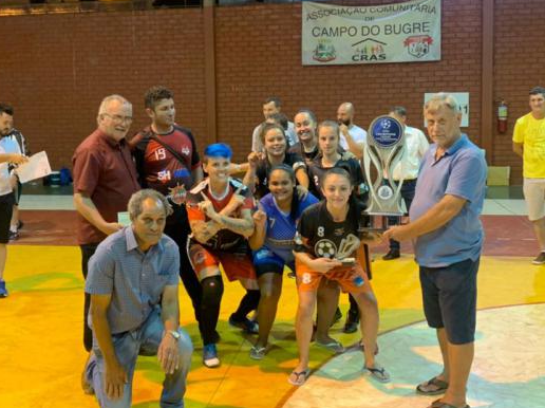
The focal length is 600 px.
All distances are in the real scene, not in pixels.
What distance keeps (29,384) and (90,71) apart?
38.9 ft

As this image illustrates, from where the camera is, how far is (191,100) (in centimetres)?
1434

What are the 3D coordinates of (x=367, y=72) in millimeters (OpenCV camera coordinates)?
(2159, -3011, 13563)

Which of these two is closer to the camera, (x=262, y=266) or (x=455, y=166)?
(x=455, y=166)

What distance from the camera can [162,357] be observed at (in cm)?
325

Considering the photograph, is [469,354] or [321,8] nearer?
[469,354]

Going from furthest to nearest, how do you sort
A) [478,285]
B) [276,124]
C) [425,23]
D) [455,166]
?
[425,23] > [478,285] > [276,124] > [455,166]

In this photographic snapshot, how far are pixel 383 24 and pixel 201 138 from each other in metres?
5.04

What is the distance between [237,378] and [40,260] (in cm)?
422

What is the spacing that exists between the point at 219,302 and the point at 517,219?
22.3 feet

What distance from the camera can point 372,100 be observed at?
13.6 meters

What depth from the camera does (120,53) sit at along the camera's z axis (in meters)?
14.4

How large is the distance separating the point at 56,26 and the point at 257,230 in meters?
12.5

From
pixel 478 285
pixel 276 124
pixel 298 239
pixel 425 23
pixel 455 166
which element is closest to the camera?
pixel 455 166

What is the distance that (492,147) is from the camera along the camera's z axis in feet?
44.2

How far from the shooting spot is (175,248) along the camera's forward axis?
3482 mm

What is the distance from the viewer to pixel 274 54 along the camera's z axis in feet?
45.6

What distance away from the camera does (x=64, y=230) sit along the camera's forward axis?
9.12 m

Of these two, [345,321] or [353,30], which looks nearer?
[345,321]

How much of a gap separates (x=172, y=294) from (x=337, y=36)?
11176mm

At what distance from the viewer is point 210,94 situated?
14170 millimetres

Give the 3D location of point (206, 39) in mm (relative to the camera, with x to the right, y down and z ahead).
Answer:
(-1573, -3912, 13988)

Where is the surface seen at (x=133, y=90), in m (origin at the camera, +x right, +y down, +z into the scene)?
(-3.44, -2.81, 14.57)
